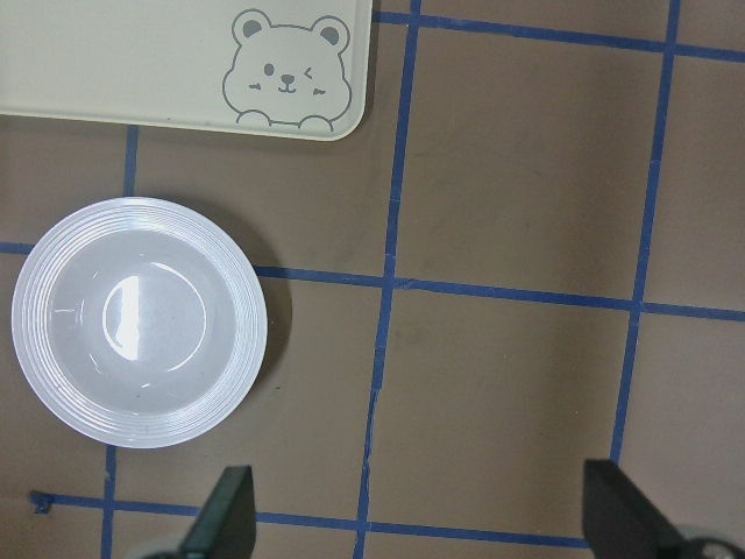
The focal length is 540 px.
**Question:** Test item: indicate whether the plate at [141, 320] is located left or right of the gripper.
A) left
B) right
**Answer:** A

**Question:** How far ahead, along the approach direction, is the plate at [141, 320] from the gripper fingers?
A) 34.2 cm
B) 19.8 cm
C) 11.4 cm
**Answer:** A

